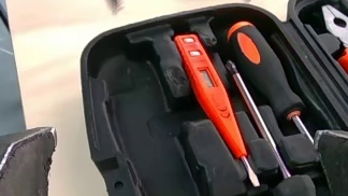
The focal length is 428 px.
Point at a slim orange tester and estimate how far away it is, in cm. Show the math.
Position in the image: (206, 83)
Edges: (207, 116), (230, 104)
Apparent span = √((230 − 207)² + (116 − 104)²) = 26 px
True span ≈ 1.5 cm
Depth = focal length × true span ÷ apparent span = 428 × 1.5 ÷ 26 = 24.7 cm
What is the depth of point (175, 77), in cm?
26.9
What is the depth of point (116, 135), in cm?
25.4
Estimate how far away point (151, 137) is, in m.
0.260
